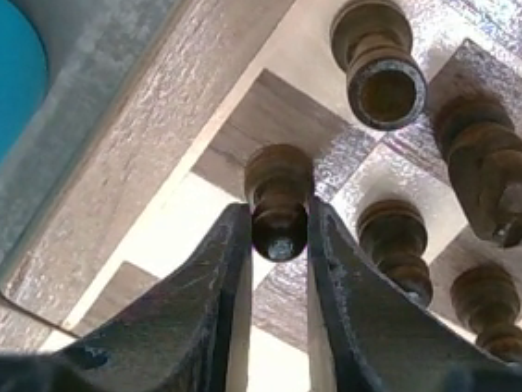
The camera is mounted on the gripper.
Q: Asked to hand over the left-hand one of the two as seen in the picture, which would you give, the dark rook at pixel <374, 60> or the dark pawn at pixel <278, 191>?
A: The dark pawn
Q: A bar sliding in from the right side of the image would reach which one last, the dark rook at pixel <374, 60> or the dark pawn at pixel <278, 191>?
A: The dark pawn
